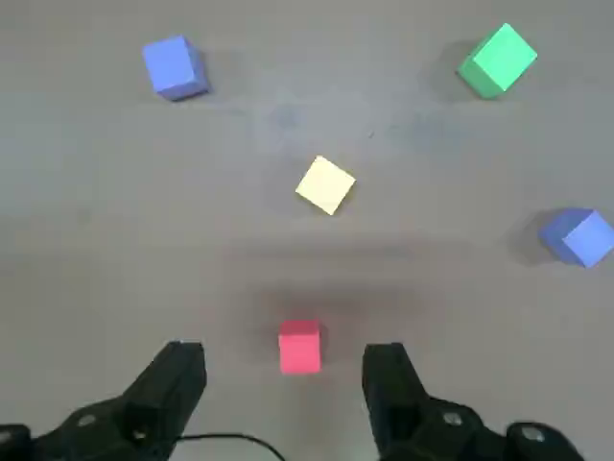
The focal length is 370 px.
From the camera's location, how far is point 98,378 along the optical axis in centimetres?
63.5

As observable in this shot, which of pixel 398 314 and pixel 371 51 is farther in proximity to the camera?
pixel 398 314

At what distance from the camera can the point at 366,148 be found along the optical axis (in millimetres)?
561

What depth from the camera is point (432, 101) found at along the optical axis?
54.7cm

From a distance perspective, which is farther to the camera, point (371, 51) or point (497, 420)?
point (497, 420)

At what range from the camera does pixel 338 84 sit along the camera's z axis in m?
0.55

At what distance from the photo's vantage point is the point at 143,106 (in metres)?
0.56

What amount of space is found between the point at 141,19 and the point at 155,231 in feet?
1.03

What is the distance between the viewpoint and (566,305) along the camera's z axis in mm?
592

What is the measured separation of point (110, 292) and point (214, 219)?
0.22 metres

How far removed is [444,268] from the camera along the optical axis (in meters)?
0.59

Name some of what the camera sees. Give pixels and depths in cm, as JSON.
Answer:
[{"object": "red cube", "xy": [299, 347], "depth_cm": 55.4}]

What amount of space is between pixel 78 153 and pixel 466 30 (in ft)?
2.01

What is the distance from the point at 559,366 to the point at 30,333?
89.1 cm

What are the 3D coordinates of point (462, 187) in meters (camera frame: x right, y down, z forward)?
(0.234, -0.072, 0.566)

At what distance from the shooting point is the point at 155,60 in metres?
0.49

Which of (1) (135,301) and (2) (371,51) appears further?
(1) (135,301)

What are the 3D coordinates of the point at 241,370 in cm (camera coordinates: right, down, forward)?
(-11.6, 22.9, 62.6)
